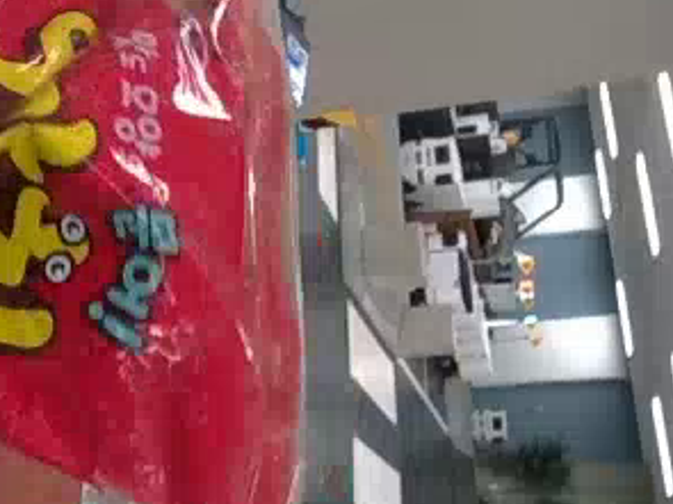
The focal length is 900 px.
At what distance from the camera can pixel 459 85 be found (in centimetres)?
241.1

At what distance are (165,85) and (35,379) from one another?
52 mm

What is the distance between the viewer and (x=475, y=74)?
236.1cm

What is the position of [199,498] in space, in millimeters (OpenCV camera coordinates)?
(-21, 37, 137)

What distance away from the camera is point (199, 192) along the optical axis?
0.142m

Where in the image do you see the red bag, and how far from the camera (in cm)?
[208, 213], 14.2 cm

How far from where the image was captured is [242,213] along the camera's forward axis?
0.145m

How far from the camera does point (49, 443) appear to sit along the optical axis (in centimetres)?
13.8

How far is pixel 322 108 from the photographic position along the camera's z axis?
2498 millimetres

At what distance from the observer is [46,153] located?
13.7 centimetres

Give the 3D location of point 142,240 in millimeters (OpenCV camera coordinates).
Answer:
(-30, -2, 138)

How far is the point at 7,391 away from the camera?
140 mm
